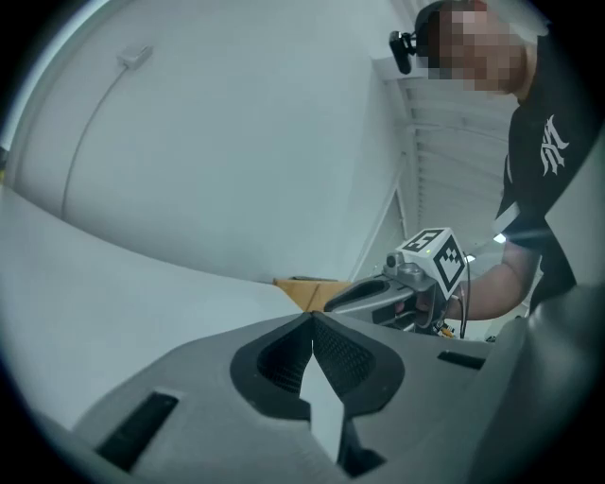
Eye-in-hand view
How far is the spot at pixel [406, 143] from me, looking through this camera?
121.8 centimetres

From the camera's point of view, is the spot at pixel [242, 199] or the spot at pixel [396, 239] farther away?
the spot at pixel [396, 239]

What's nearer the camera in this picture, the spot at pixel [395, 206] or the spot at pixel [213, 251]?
the spot at pixel [213, 251]

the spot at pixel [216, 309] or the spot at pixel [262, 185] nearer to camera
the spot at pixel [216, 309]

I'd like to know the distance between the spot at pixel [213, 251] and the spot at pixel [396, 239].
376.8 centimetres

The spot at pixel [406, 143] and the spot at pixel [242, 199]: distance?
183.0 centimetres

